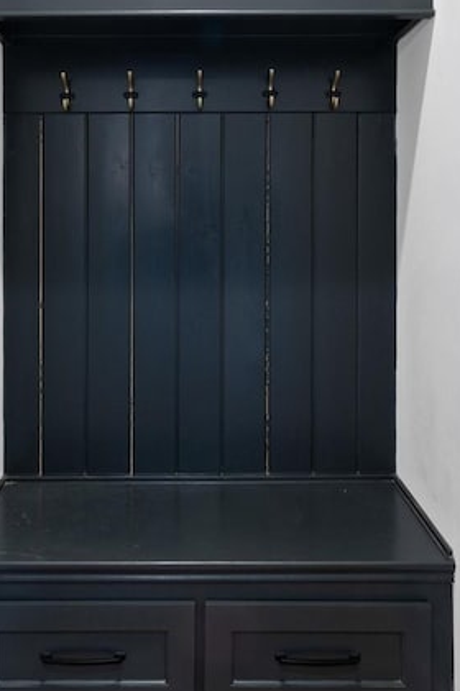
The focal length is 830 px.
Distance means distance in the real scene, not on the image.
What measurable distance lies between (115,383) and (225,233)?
0.55m

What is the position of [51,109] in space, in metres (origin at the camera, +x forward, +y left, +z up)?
(2.37, 0.53, 0.70)

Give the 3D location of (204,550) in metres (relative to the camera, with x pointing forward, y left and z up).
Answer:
(2.04, 0.06, -0.47)

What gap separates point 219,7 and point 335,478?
140cm

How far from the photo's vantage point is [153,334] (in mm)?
2488

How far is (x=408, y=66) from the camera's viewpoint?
2260 millimetres

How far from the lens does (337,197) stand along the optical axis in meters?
2.43

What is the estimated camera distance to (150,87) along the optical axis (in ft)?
7.78

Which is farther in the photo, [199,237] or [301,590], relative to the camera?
[199,237]

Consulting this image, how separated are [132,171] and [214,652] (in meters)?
1.30

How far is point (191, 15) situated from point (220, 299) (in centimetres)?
84

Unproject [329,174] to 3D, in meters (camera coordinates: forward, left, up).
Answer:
(2.42, -0.30, 0.51)

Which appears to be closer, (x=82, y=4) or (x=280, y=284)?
(x=82, y=4)

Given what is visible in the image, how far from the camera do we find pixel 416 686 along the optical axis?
2.02m

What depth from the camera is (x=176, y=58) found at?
2354 mm

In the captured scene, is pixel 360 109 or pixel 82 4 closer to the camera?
pixel 82 4

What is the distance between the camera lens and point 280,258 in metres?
2.46

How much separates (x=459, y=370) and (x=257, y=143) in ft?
3.10

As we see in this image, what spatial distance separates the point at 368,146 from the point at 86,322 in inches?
38.9

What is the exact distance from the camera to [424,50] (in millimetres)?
2064

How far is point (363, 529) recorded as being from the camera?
218 centimetres
